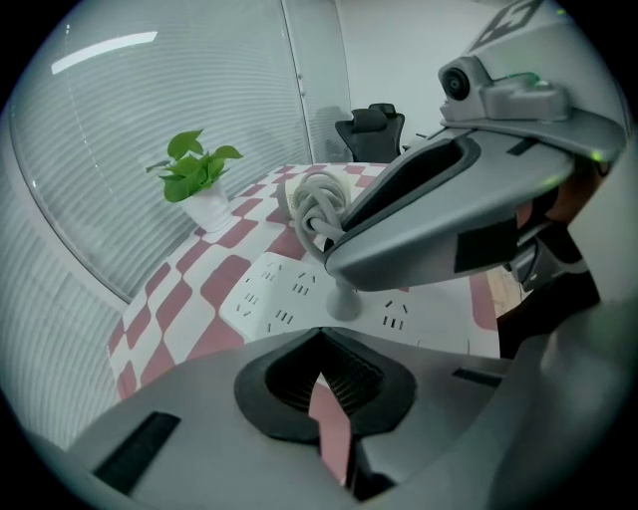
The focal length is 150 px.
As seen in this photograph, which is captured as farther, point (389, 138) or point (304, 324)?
point (389, 138)

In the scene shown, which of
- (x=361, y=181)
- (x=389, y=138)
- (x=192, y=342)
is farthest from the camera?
(x=389, y=138)

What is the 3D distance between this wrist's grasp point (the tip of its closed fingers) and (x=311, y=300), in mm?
27

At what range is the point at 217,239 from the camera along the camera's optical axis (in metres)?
0.276

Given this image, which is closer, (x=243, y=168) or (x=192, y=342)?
(x=192, y=342)

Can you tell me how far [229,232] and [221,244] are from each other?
36 mm

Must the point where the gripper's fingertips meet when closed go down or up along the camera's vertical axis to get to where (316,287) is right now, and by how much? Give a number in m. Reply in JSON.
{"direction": "up", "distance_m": 0.023}

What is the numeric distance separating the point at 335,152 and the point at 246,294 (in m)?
1.404

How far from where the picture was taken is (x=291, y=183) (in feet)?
0.703

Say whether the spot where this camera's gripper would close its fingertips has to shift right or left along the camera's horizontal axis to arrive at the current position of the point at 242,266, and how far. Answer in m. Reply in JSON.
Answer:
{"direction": "left", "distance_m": 0.124}

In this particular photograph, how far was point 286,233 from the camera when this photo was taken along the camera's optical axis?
0.249 m

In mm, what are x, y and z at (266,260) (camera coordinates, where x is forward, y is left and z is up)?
(170, 62, -7)

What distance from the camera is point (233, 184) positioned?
48.1cm

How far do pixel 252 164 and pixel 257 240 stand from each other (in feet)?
1.558

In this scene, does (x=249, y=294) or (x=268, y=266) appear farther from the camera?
(x=268, y=266)

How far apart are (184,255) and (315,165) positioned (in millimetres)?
501

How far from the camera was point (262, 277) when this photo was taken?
15.3cm

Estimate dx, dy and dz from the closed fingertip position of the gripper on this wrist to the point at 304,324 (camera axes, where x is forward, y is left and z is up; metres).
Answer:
(0.006, 0.020, -0.004)

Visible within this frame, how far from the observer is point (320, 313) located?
12.0cm

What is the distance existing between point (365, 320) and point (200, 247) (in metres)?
0.335

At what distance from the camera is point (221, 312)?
0.130 m

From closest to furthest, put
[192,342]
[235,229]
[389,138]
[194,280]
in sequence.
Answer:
[192,342] → [194,280] → [235,229] → [389,138]

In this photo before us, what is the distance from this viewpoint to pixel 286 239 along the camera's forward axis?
238 mm

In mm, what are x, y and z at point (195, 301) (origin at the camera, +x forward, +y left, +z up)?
(179, 182, -70)

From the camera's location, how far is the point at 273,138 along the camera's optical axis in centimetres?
57.6

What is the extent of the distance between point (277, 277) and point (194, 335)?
0.138 metres

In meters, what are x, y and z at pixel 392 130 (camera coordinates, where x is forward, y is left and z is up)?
(0.967, -0.603, 1.027)
